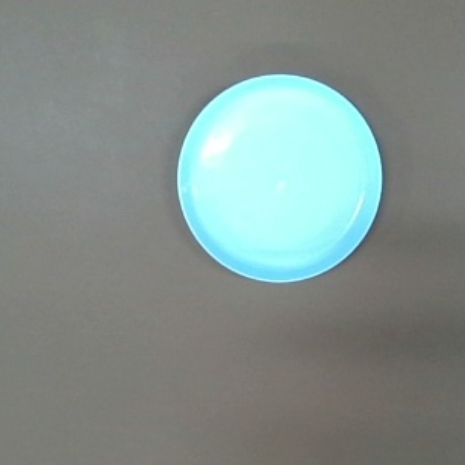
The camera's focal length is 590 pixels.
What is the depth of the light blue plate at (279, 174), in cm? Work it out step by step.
Real size ≈ 18.5 cm
Edges: (279, 74), (279, 280)
Size in pixels = 280 - 74 = 206 px
Depth = focal length × real size / size in pixels = 590 × 18.5 / 206 = 53.0 cm
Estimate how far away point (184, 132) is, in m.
0.54
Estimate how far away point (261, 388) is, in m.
0.59
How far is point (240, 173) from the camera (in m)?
0.54
